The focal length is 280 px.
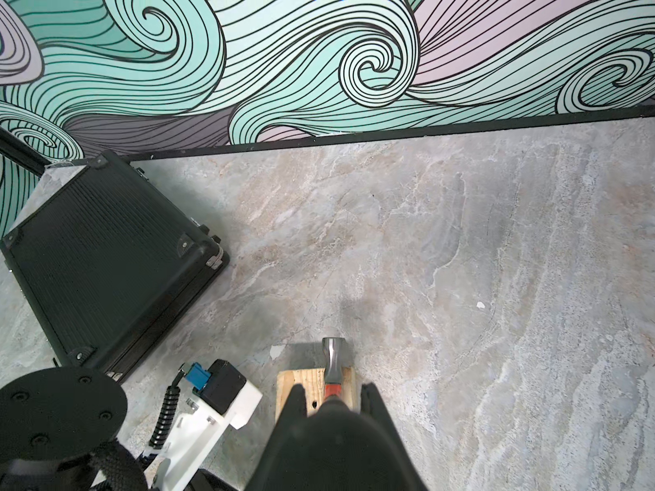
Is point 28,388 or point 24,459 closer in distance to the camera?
point 24,459

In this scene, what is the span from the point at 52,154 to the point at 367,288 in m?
0.741

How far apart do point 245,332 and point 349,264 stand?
6.23 inches

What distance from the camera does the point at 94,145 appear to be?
574mm

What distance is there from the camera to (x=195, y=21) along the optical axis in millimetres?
369

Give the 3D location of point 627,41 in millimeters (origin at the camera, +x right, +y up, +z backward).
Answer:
(389, 246, -351)

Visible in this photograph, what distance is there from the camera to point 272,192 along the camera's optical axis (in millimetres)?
447

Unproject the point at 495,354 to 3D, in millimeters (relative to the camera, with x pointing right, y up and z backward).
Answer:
(183, -111, -301)

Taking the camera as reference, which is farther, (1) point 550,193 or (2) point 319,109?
(2) point 319,109

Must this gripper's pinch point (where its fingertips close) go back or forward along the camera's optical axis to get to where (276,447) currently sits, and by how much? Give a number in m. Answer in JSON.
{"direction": "back", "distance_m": 0.028}

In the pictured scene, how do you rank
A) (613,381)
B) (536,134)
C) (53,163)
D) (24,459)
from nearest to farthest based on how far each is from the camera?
1. (24,459)
2. (613,381)
3. (536,134)
4. (53,163)

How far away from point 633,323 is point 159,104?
71.7 centimetres

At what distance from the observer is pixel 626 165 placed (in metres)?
0.366

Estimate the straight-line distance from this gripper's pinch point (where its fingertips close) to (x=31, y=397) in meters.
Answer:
0.157

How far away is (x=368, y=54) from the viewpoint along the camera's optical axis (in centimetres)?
38.9

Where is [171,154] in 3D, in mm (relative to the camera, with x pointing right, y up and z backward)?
(-310, 170, -548)

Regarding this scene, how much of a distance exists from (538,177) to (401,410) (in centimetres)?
34.1

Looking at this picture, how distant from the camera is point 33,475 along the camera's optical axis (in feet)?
0.413

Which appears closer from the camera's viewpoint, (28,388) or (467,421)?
(28,388)

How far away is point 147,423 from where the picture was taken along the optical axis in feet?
1.082

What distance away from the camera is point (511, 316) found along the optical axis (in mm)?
314

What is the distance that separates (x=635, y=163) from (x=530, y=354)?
0.973 feet

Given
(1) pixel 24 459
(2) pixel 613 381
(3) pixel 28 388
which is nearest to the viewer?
(1) pixel 24 459

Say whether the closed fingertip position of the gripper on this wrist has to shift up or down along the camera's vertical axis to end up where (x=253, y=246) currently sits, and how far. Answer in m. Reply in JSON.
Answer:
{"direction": "up", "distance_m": 0.049}

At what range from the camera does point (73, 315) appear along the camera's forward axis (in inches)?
13.44

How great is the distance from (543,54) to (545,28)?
0.035 metres

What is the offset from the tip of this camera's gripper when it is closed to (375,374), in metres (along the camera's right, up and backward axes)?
(0.053, -0.086, -0.216)
